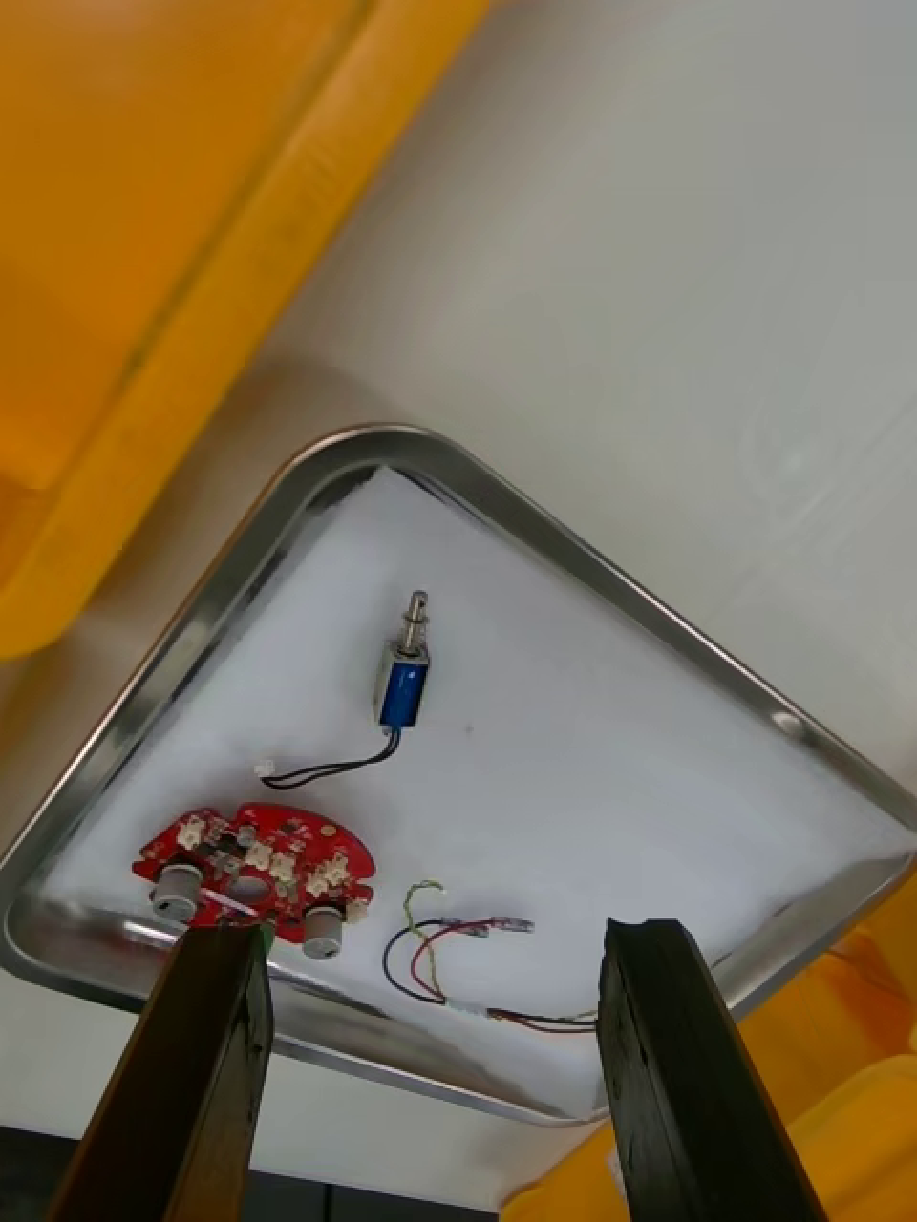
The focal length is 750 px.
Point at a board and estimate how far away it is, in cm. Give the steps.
Location: (258, 869)
Edges: (147, 845), (372, 899)
Size in the image = √((372 − 147)² + (899 − 845)²) = 231 px
Actual size ≈ 9.5 cm
Distance from the camera = focal length × actual size ÷ size in the image = 750 × 9.5 ÷ 231 = 30.8 cm
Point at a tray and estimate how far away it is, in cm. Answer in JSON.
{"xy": [612, 583], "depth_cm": 24.9}
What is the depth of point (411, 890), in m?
0.333
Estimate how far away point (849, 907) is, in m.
0.359
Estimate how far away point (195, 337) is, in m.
0.156
